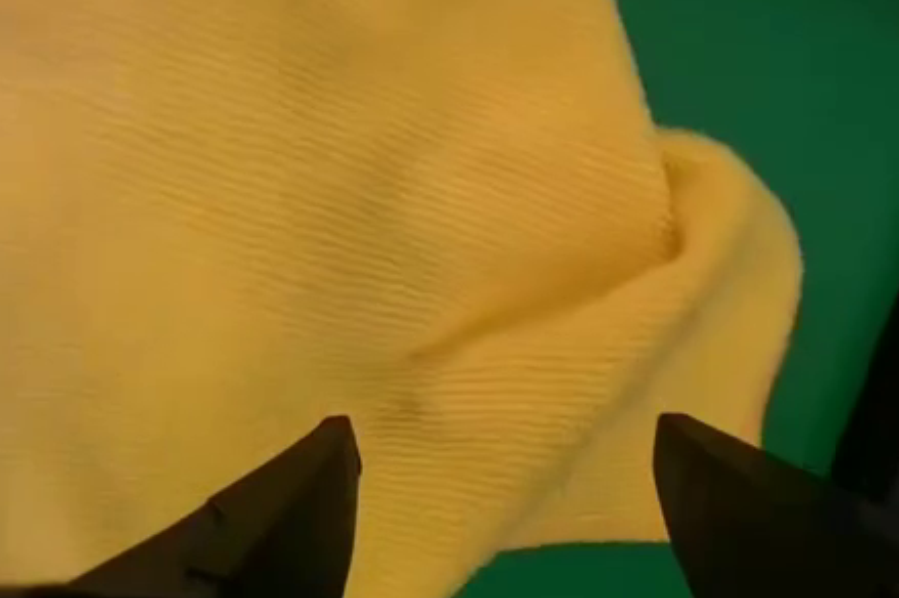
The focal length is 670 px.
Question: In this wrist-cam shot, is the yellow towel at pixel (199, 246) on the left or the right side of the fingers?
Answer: left

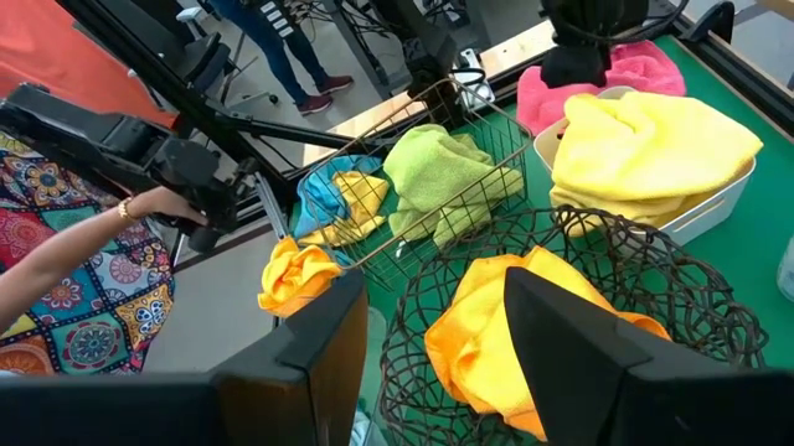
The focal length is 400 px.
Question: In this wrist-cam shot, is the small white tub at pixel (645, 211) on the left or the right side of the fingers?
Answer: right

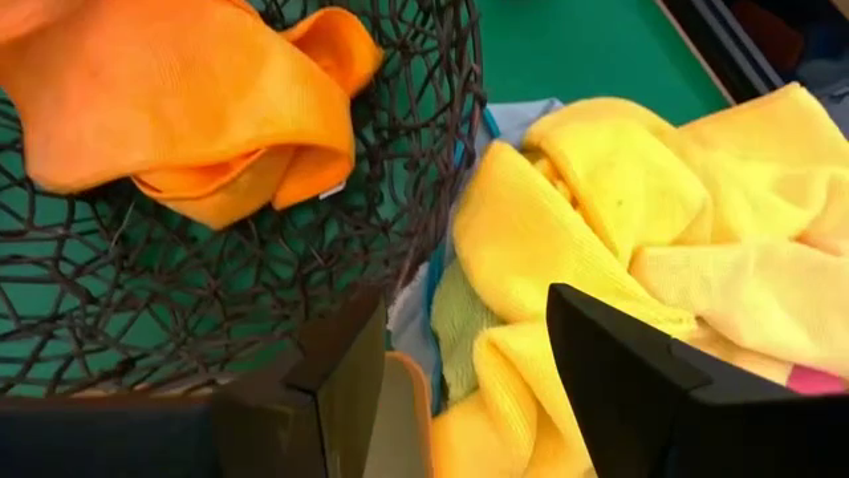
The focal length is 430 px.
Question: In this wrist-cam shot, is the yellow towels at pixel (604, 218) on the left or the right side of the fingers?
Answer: right

